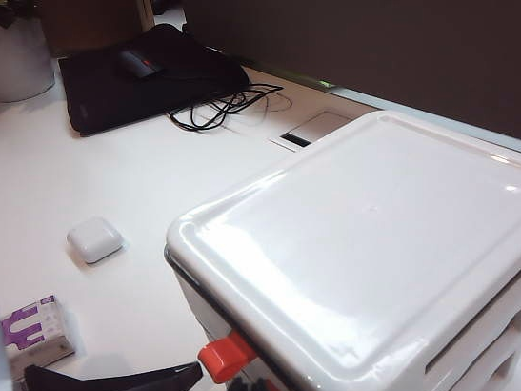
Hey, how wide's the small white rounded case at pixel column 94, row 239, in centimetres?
About 4.2 cm.

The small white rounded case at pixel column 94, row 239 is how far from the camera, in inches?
About 17.2 in.

